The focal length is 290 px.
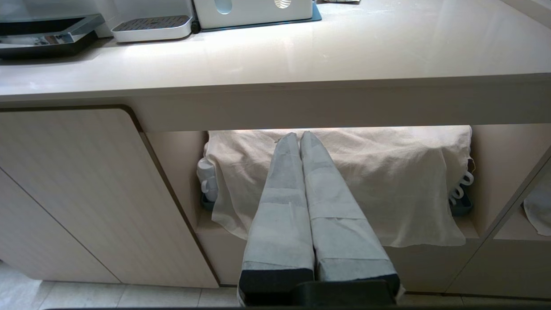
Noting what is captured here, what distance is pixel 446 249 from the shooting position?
81.7 cm

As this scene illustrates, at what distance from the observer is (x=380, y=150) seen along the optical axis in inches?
30.45

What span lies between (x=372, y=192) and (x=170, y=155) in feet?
1.741

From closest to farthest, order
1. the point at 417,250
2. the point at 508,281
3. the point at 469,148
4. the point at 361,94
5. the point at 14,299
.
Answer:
the point at 361,94
the point at 469,148
the point at 417,250
the point at 508,281
the point at 14,299

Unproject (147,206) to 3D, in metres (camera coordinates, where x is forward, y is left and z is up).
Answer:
(0.752, 0.336, -0.135)

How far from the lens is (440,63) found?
0.488m

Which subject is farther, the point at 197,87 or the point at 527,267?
the point at 527,267

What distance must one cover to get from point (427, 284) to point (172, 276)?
90.5 cm

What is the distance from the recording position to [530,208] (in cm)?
79.5

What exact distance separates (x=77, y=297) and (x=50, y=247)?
0.321 meters

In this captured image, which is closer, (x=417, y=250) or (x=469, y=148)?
(x=469, y=148)

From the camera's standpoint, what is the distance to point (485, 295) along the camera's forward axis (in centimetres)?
99.9

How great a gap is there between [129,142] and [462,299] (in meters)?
1.189

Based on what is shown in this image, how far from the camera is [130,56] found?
0.627m

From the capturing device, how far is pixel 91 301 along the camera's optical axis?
1129 mm

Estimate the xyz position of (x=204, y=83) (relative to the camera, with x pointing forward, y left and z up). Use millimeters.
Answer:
(505, 123, 126)

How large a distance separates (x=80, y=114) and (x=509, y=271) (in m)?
1.224

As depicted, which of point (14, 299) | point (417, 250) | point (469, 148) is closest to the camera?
point (469, 148)

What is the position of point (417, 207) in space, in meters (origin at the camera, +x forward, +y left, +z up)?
(0.766, -0.379, -0.139)

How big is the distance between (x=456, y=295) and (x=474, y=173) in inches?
20.55

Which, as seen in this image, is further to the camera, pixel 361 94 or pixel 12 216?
pixel 12 216

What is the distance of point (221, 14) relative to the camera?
2.240 feet

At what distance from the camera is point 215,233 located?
858mm
